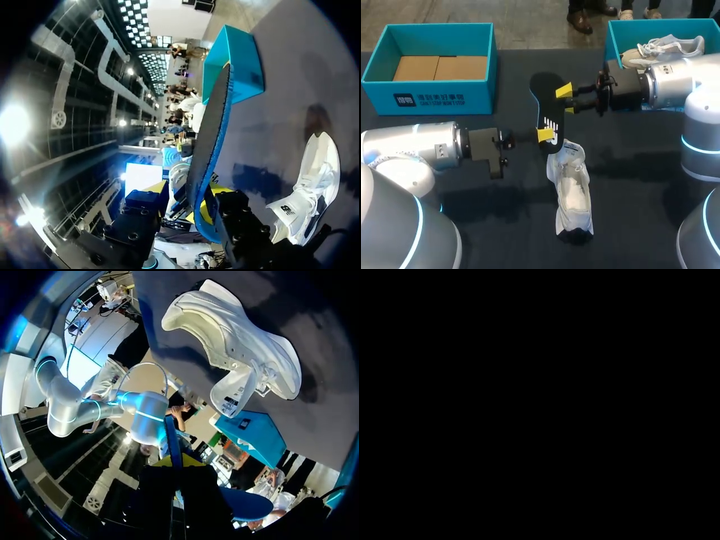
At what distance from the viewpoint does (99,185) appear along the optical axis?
4248 millimetres

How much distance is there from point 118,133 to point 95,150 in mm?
1940

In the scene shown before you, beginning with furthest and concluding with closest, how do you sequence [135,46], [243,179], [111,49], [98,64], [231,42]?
[135,46], [111,49], [98,64], [243,179], [231,42]

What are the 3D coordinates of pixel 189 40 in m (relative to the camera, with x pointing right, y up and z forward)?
(0.134, 5.015, 4.524)

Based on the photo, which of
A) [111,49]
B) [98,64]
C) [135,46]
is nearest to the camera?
[98,64]

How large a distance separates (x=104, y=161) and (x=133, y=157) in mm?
2042

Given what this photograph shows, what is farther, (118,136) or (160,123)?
(160,123)

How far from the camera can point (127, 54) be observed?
5.108m

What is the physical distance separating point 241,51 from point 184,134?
3532 millimetres

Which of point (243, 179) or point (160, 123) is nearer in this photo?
point (243, 179)

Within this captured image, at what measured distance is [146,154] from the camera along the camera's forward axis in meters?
6.360

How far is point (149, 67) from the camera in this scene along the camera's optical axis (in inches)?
262.82

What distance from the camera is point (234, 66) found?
30.3 cm

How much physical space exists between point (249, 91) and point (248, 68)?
8.3 centimetres

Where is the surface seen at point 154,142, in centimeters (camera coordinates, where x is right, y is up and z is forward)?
(-205.3, -30.9, 735.2)

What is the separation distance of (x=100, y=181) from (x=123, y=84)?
548.2cm

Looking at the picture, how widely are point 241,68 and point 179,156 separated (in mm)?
2743

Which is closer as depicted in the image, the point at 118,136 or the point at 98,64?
the point at 98,64

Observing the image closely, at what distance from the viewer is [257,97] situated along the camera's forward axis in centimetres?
36.9

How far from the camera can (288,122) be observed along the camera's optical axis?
233mm

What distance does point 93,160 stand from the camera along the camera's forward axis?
3963mm

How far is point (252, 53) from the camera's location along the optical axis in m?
0.312

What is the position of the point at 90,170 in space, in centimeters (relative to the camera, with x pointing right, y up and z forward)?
(-423.9, -141.8, 374.9)
